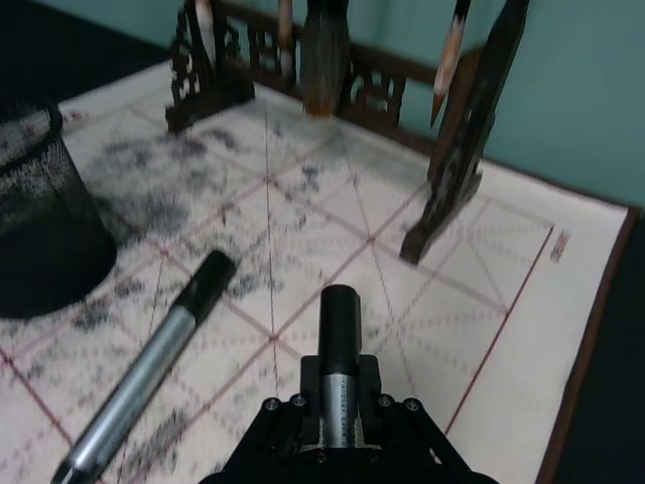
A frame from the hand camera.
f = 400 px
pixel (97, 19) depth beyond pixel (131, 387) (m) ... 0.378
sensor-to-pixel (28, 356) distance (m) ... 0.208
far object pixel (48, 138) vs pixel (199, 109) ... pixel (199, 109)
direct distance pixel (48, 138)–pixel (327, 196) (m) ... 0.180
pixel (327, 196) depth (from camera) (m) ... 0.306
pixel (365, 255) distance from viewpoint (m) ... 0.265
